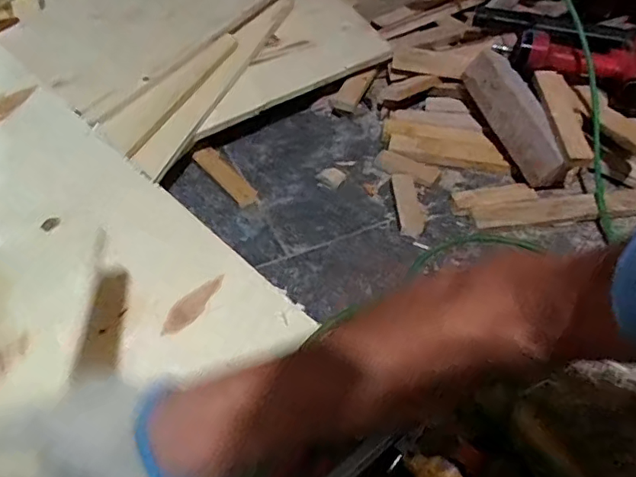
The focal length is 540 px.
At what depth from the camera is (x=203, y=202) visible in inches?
31.45

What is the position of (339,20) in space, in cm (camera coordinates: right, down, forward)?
(3.9, -38.9, 95.5)

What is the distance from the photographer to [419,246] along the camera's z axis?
764 mm

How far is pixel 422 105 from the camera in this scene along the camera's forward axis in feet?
3.130

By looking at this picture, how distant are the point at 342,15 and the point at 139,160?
486 mm

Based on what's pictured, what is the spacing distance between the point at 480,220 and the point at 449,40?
1.376ft

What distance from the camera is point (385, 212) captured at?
2.626ft

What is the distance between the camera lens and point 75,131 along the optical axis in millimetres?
704

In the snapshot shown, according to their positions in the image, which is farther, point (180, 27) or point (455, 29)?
point (455, 29)

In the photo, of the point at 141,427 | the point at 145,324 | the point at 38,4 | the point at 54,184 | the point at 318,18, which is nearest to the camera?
the point at 141,427

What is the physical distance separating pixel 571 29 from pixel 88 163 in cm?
78.4

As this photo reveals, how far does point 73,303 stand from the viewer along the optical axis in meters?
0.432

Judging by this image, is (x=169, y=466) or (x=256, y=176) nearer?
(x=169, y=466)

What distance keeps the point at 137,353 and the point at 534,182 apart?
2.020 feet

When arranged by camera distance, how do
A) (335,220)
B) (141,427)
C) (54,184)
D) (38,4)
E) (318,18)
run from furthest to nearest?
(38,4) > (318,18) > (335,220) > (54,184) > (141,427)

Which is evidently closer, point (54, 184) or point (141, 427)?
point (141, 427)

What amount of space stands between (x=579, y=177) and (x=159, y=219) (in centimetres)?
65.4

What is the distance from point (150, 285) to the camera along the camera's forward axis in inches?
24.54

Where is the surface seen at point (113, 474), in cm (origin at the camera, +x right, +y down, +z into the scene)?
(-12.8, 14.7, 33.4)

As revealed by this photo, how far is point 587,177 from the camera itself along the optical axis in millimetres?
870

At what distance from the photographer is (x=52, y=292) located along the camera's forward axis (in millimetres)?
442

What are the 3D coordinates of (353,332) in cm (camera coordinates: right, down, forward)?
(2.3, 6.2, 35.5)

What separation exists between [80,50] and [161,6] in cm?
15.9
